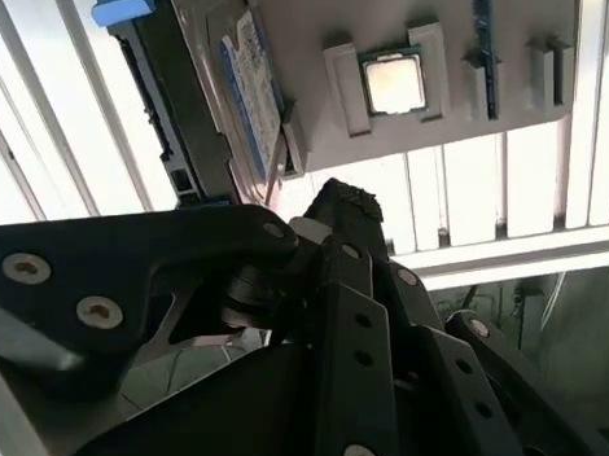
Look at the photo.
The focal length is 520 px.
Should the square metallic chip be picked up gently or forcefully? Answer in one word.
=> Gently
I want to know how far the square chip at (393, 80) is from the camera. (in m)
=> 0.294 m
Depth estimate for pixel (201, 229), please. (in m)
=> 0.101 m
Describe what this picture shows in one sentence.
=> A black robotic gripper is seen up close above a bright ribbed surface, with a grey holder carrying computer parts, including a square processor-like chip, in front of it.
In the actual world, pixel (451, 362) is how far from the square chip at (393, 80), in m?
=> 0.229 m
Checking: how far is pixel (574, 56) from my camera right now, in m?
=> 0.299 m
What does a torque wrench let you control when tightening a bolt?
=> How much turning force is applied
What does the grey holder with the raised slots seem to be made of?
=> It seems to be made of plastic.
